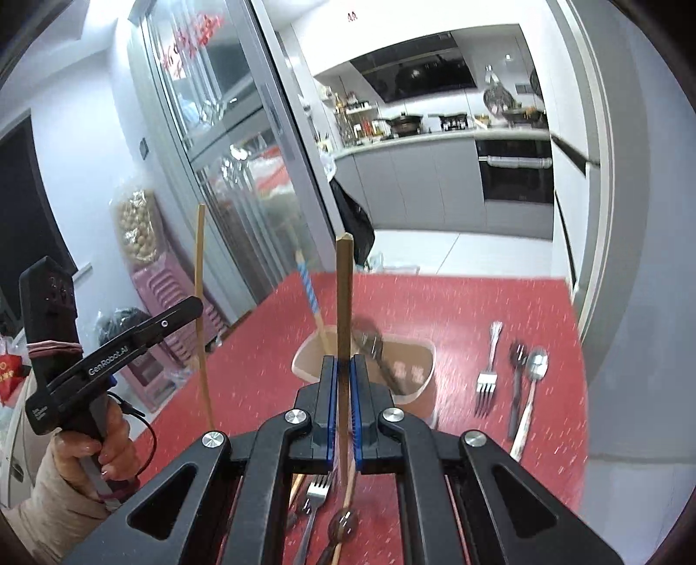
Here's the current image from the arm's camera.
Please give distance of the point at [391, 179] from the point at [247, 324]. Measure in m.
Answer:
1.832 m
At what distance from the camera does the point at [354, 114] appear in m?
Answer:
2.108 m
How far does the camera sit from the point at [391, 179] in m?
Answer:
2.022 m
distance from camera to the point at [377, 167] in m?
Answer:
2.034 m
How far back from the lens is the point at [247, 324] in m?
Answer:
0.668 m
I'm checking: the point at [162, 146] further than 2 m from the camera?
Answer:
no
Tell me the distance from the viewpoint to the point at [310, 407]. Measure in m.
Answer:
0.088 m
